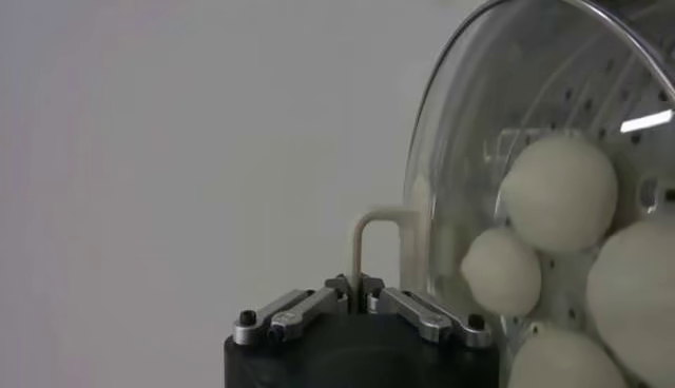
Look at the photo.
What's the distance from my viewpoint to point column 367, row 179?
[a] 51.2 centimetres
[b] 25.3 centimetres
a
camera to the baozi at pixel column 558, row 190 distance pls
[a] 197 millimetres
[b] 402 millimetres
a
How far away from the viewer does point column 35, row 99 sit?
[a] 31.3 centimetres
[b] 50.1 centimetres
b
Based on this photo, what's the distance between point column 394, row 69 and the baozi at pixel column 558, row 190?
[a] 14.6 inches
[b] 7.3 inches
a
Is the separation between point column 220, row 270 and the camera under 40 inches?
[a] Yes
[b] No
a
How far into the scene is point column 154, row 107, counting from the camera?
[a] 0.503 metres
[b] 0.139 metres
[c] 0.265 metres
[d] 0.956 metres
a
